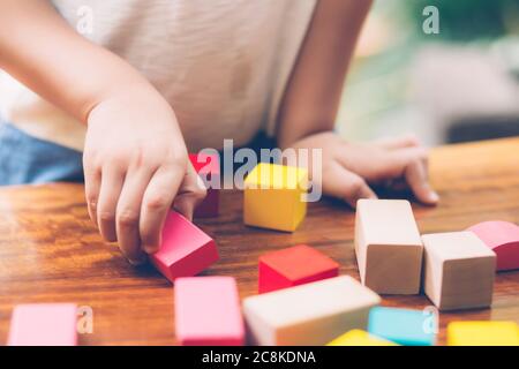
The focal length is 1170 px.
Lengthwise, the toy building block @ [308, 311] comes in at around 0.06 m.
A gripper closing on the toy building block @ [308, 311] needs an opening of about 0.03 m.
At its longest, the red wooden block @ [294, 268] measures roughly 0.04 m.
